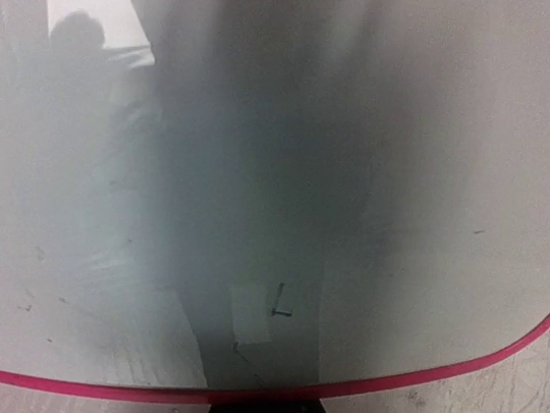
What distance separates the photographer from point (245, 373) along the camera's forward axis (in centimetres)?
9.4

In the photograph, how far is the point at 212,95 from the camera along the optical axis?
96mm

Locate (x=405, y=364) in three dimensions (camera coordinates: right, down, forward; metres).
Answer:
(0.044, 0.052, 0.104)

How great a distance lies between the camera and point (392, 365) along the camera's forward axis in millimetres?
103

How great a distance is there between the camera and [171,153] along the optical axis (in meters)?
0.096

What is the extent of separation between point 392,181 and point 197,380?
8.4 cm

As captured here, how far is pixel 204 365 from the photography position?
93mm

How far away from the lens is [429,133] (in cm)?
10.3

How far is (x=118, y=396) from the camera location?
92mm

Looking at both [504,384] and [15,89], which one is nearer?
[15,89]

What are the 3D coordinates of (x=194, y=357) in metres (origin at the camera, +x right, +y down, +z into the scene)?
(-0.023, 0.043, 0.093)

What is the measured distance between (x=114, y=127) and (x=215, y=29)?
1.63 inches

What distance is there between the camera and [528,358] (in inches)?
4.51

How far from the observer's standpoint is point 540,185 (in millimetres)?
108

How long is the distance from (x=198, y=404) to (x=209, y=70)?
3.96 inches

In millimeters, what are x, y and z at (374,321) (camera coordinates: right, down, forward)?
(31, 35, 102)

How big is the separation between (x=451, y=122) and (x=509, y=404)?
11.4 cm

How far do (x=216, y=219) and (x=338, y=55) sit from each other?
0.198 feet

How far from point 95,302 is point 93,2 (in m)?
0.093
